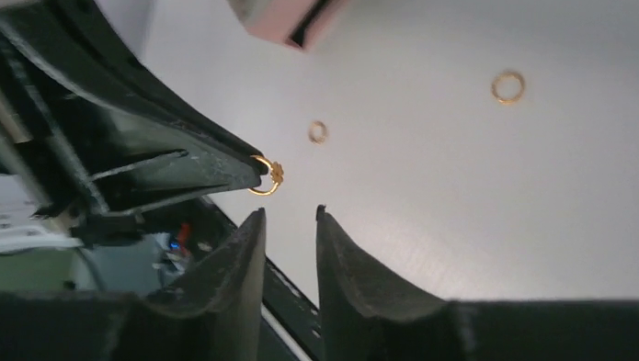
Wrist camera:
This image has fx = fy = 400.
Compared with point (x=519, y=187), point (x=370, y=48) is farther from the lens by 3.0 in.
Of point (x=500, y=73) and point (x=348, y=119), the camera is closer to point (x=500, y=73).
The distance between the lens and point (x=205, y=299) is 2.7 in.
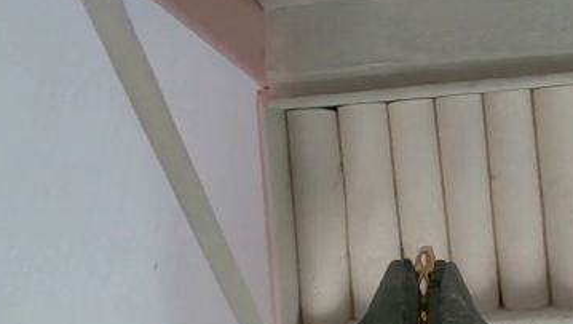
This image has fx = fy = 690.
Compared with point (x=351, y=166), point (x=126, y=126) is farther from the lens by 3.7 in.
Of point (x=114, y=101) and point (x=522, y=252), the camera is closer to point (x=522, y=252).
The distance between the lens and point (x=444, y=31) is 6.5 in.
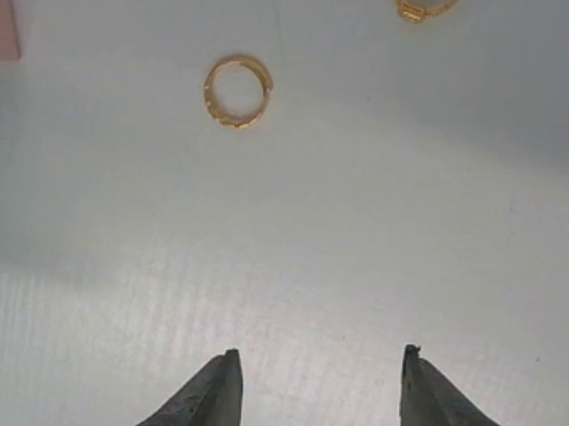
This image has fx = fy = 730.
Compared with point (x=522, y=65), point (x=225, y=199) is farther from the lens by 1.3 in.
Of point (x=503, y=100) and point (x=136, y=213), the camera is closer to point (x=503, y=100).
The distance between the lens and point (x=264, y=12) is 8.9 in.
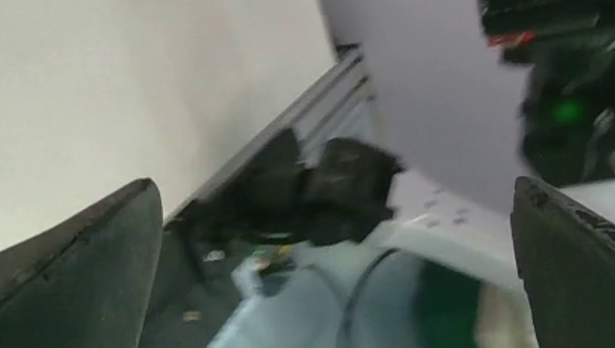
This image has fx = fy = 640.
Compared with point (x=244, y=268), point (x=473, y=130) is farther from the lens by 8.6 in.
Of point (x=178, y=193) and point (x=542, y=45), the camera is closer to point (x=542, y=45).
The distance between the lens and point (x=292, y=69) is 28.5 in.
